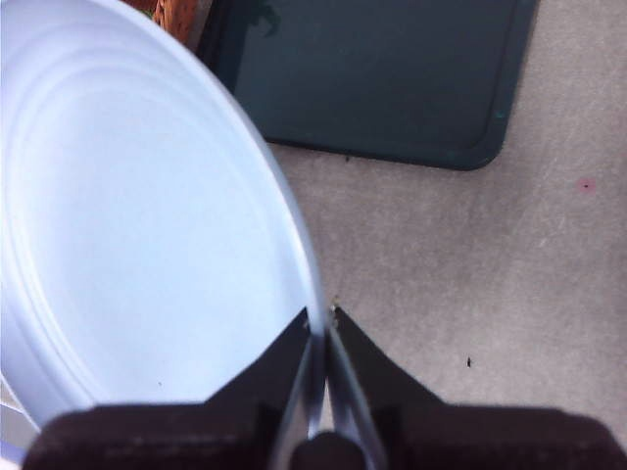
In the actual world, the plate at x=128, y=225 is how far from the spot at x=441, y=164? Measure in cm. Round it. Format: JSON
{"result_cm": 21}
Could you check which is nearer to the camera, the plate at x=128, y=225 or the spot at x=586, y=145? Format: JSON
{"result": "plate at x=128, y=225"}
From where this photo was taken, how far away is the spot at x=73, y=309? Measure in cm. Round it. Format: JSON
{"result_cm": 21}
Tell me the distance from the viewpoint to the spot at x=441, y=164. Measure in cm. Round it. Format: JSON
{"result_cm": 31}
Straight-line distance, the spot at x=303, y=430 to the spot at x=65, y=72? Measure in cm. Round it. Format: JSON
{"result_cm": 15}
